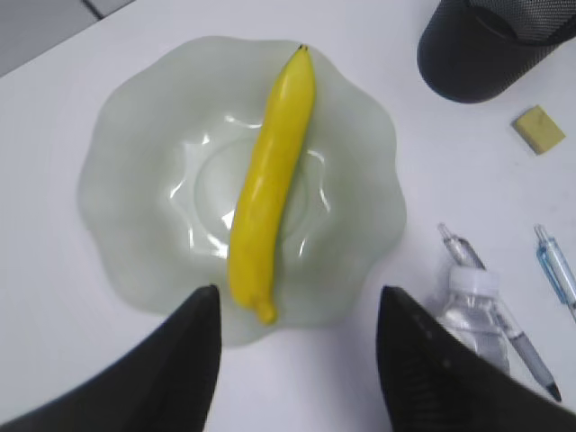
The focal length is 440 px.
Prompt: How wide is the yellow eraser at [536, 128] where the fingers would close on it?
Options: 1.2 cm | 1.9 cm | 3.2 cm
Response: 3.2 cm

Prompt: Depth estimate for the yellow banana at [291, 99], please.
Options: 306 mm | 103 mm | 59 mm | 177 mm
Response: 306 mm

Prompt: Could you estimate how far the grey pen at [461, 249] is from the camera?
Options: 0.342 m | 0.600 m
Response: 0.342 m

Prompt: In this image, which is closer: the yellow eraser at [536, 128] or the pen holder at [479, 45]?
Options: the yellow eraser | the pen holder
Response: the pen holder

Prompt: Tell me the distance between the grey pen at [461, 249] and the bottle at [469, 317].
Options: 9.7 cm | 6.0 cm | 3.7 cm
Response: 6.0 cm

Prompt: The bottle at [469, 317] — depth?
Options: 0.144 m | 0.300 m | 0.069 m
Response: 0.300 m

